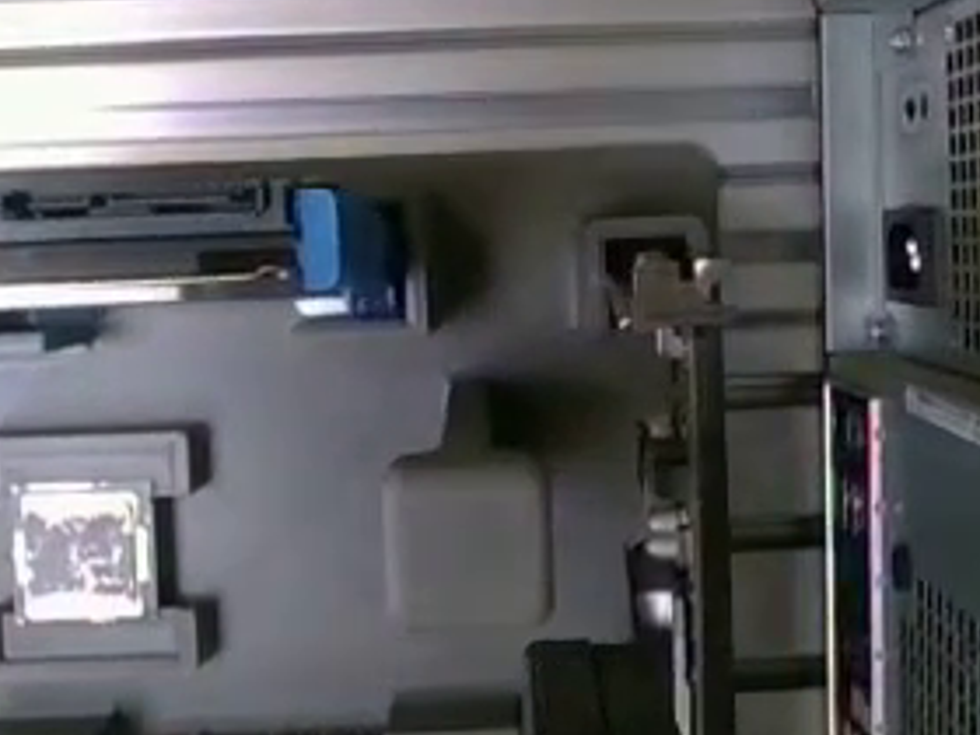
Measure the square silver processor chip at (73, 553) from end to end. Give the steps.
Actual size ≈ 3.7 cm
Endpoints: (12, 553), (155, 553)
Apparent size = 155 - 12 = 143 px
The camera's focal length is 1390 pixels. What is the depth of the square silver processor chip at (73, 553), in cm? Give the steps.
Distance from the camera = focal length * actual size / apparent size = 1390 * 3.7 / 143 = 36.0 cm
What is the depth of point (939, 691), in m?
0.287
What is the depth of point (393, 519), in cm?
23.7
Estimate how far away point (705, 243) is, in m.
0.336
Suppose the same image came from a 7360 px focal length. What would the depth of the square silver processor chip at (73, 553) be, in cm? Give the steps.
Distance from the camera = focal length * actual size / apparent size = 7360 * 3.7 / 143 = 190.4 cm
